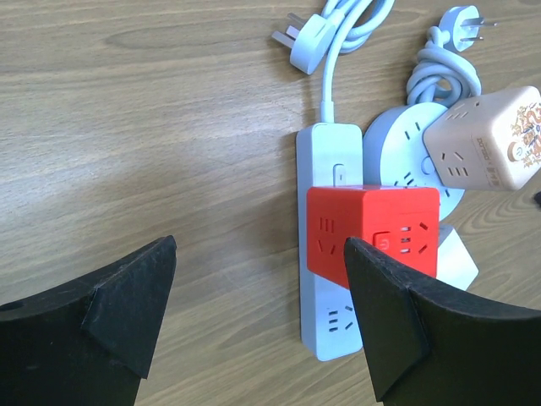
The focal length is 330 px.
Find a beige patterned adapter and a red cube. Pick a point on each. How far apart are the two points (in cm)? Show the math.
Beige patterned adapter: at (486, 139), depth ≈ 21.2 cm
Red cube: at (373, 233), depth ≈ 17.7 cm
Gap across the image ≈ 10.3 cm
Depth gap = 21.2 − 17.7 = 3.5 cm
Straight-line distance = √(gap across the image² + depth gap²) = √(10.3² + 3.5²) = 10.9 cm
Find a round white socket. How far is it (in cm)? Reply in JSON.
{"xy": [414, 152], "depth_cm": 25.9}
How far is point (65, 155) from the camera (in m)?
0.194
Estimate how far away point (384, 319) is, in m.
0.101
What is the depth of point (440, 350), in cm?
6.7
